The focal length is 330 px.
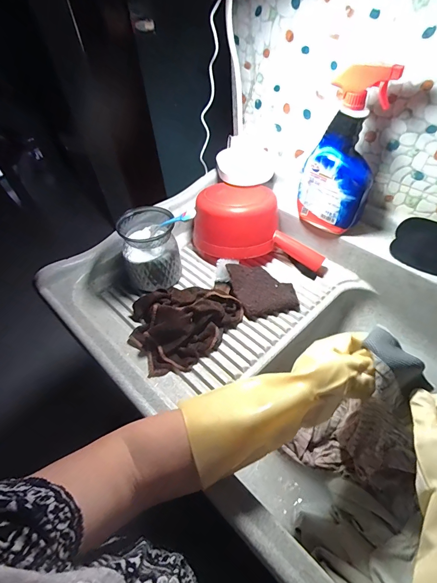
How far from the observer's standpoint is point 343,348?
43.1 cm

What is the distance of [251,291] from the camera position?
59.8 cm

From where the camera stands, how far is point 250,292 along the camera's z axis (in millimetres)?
596

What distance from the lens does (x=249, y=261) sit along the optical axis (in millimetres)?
654

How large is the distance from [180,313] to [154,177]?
111.5 cm

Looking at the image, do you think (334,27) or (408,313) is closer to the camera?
(334,27)

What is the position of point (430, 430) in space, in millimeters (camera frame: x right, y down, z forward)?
(236, 154, 361)

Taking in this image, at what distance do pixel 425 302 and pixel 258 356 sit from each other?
0.319m

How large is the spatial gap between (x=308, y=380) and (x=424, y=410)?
0.139 meters

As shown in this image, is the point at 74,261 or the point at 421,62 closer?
the point at 421,62

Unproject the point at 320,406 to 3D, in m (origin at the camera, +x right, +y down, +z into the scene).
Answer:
(0.121, 0.137, 0.386)

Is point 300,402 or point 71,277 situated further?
point 71,277

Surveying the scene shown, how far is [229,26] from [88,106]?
0.895 metres

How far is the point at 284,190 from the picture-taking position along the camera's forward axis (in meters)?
0.748

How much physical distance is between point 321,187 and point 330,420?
0.408 metres

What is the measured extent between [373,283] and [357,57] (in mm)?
383

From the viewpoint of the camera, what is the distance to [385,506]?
1.507 feet

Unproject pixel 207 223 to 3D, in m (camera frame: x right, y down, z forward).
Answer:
(-0.021, -0.130, 0.620)

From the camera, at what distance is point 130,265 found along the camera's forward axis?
22.81 inches

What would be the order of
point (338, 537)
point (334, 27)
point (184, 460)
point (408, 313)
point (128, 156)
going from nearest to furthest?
point (184, 460) → point (338, 537) → point (334, 27) → point (408, 313) → point (128, 156)

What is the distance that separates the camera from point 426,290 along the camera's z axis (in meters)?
0.565

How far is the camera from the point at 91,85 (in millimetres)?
1135

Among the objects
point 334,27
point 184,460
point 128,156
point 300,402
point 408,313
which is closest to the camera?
point 184,460
